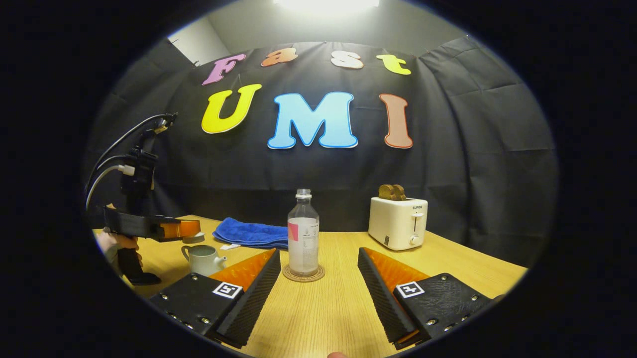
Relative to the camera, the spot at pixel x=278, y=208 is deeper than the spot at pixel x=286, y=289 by 37 cm.
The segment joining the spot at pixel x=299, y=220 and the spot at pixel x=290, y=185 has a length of 33 cm.
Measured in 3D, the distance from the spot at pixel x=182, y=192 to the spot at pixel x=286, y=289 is 74 cm.
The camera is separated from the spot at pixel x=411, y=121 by 59 cm.
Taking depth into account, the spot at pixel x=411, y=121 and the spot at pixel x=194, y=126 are 105 cm apart.
